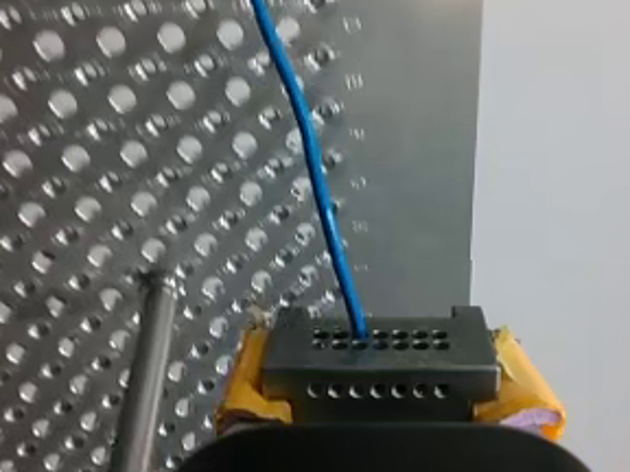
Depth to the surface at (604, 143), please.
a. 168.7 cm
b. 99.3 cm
b

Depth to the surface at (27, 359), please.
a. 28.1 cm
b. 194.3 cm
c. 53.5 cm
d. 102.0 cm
a

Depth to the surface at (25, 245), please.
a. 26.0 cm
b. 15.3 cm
a

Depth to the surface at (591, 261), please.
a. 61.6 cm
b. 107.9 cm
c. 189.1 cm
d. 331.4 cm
b

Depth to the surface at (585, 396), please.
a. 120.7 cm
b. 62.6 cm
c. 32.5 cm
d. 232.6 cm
a

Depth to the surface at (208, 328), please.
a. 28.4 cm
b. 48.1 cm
a

